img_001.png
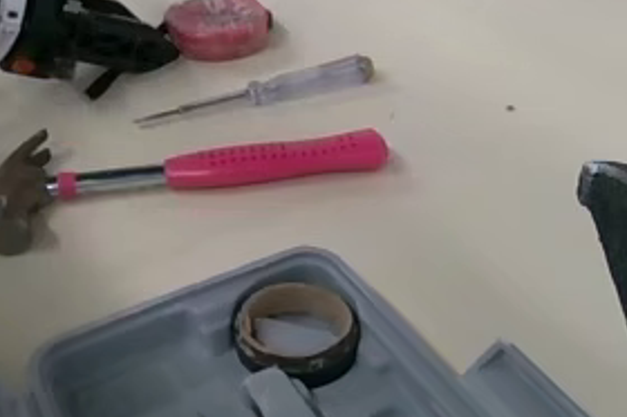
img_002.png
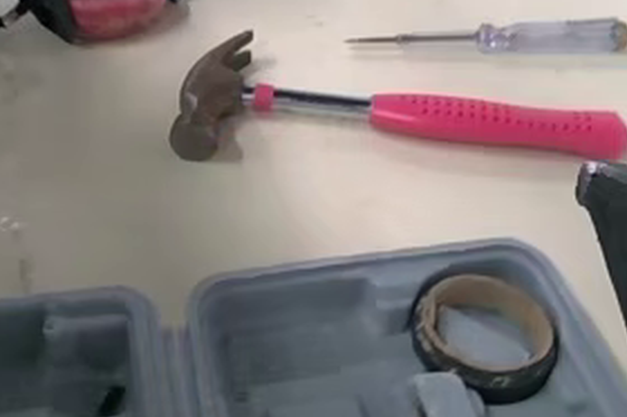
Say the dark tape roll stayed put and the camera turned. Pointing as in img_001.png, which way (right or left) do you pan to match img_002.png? left
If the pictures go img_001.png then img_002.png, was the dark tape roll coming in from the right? no
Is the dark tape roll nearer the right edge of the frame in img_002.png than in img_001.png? yes
